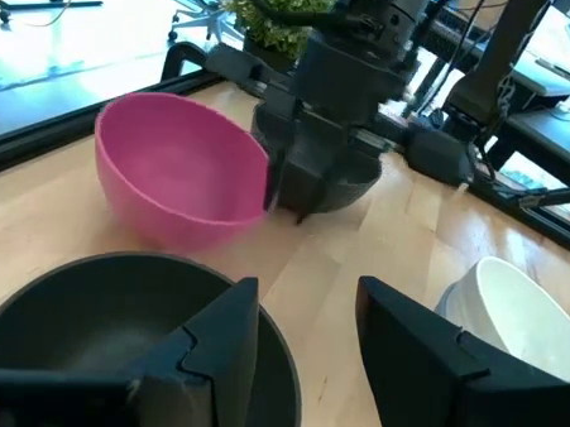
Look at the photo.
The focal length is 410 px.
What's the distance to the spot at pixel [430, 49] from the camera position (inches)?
43.9 in.
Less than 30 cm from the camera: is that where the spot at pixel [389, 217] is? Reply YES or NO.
NO.
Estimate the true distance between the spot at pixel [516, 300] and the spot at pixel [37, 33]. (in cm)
279.2 cm.
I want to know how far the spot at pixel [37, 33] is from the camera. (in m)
2.323 m.
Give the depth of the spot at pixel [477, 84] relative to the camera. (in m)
0.611 m.
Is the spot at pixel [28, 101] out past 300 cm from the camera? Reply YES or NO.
NO.
